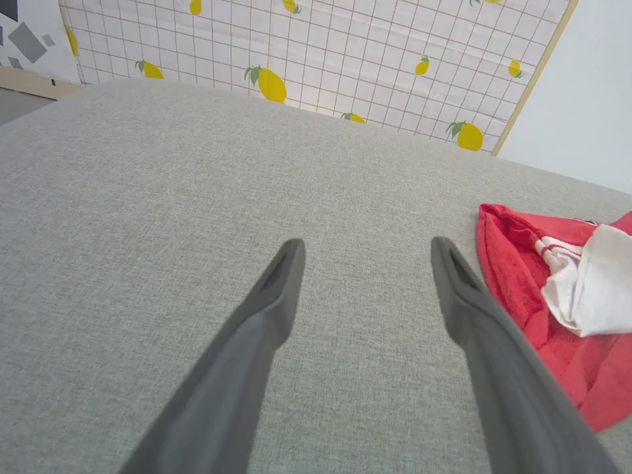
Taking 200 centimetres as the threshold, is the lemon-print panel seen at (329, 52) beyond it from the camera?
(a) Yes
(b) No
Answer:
b
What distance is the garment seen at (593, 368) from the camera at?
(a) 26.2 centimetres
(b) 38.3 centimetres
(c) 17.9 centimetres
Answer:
c
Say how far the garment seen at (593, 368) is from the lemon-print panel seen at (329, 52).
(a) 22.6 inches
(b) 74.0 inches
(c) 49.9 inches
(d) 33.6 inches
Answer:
d
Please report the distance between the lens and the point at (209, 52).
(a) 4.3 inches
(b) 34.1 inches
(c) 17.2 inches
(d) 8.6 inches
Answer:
b
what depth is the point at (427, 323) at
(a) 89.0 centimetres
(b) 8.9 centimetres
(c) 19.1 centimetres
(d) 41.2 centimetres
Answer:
c
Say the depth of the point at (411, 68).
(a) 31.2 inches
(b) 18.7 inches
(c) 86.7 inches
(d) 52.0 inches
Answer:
a
